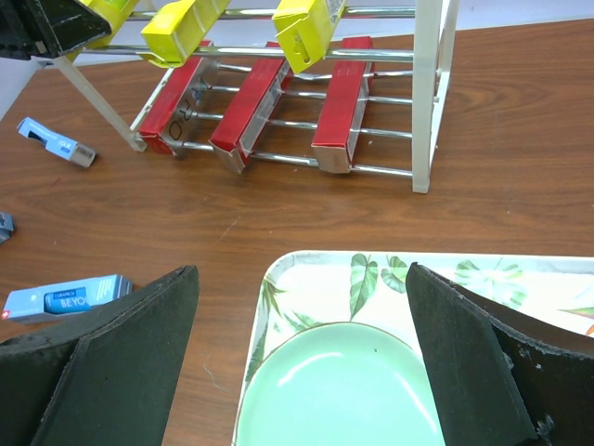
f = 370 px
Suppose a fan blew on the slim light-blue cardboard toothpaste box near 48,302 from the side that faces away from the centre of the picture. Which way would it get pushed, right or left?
right
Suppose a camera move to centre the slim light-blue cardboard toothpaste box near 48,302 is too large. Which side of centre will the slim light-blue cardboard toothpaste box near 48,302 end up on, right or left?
right
